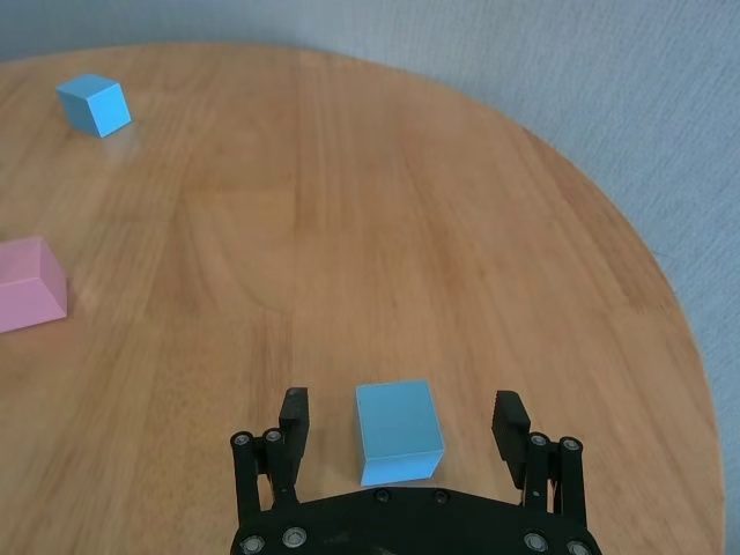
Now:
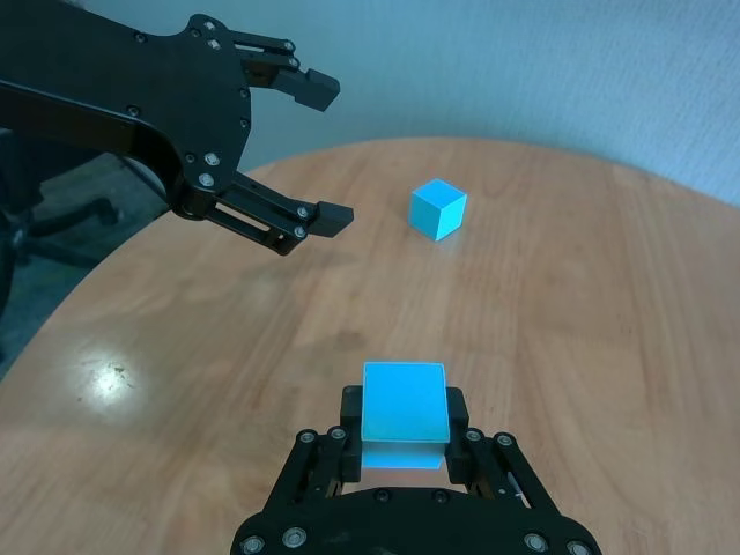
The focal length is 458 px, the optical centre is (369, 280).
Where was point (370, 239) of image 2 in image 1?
[23, 147]
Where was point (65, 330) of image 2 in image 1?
out of view
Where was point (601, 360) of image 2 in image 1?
[258, 204]
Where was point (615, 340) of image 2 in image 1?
[274, 186]
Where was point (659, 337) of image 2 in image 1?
[315, 176]
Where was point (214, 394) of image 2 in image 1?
out of view
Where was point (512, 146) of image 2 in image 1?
[202, 45]
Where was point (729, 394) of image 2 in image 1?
[366, 207]
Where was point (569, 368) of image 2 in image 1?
[225, 216]
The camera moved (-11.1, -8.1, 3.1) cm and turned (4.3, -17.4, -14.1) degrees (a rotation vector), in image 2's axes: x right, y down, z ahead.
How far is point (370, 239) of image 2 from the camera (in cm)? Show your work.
In image 1: (23, 147)
Lens distortion: small
With the camera's turn undone = (23, 147) rotated by (-4.3, 17.4, 14.1) degrees = (239, 148)
Parallax in x = 239 - 370 = -131 px
Pixels from centre = 239 - 369 = -130 px
Depth = (focal length * move right - pixels from centre * move ahead) / parallax = (458 * (-11.1) - (-130) * 3.1) / (-131) = (-5083.8 - (-403)) / (-131) = -4680.8 / (-131) = 35.7 cm
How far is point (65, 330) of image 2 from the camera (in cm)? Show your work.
In image 1: out of view, so can't triangulate
Depth ~ 27.7 cm
